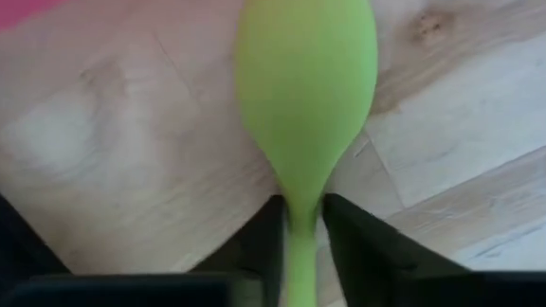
Operator: Can you tell how far point 480,109 is from the camera? Use centimetres. Roughly is fine. Answer in JSON.
Robot: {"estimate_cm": 10}
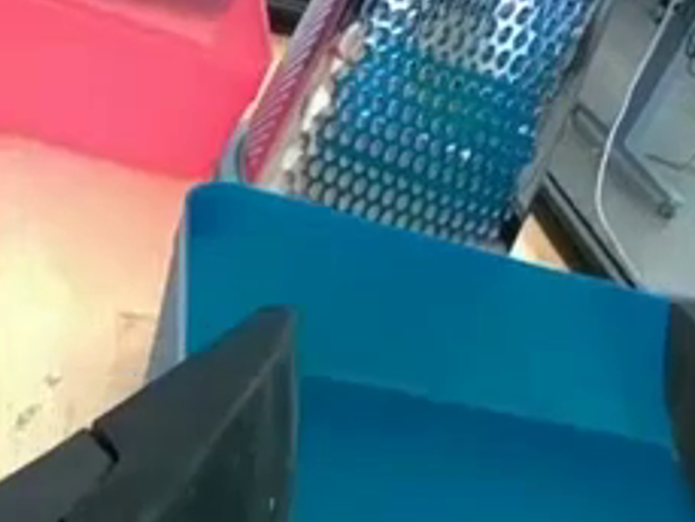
Operator: Can you tell how far point 657,128 is from the camera? Use centimetres. Roughly is fine. Answer in JSON.
Robot: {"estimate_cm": 347}
